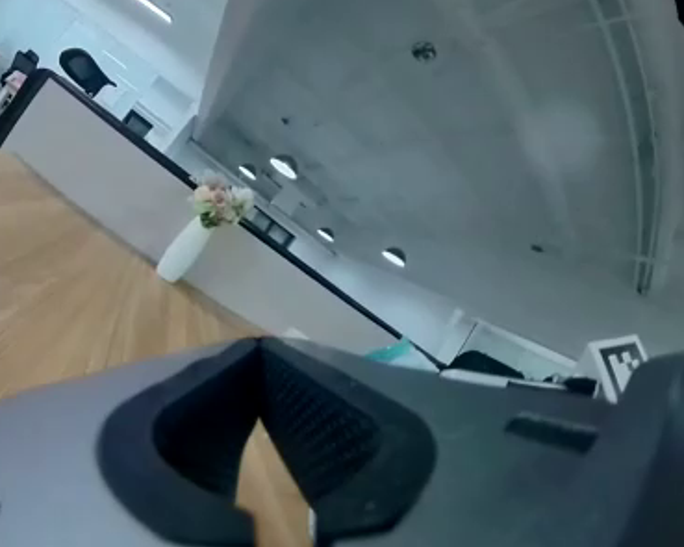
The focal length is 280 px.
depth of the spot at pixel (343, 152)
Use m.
4.84 m
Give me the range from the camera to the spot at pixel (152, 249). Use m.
0.65 m
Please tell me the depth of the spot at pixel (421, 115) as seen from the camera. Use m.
3.24 m
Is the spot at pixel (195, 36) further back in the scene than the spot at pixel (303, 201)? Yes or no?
no
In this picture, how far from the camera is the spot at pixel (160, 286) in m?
0.57 m
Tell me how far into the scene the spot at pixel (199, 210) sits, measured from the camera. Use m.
0.56 m
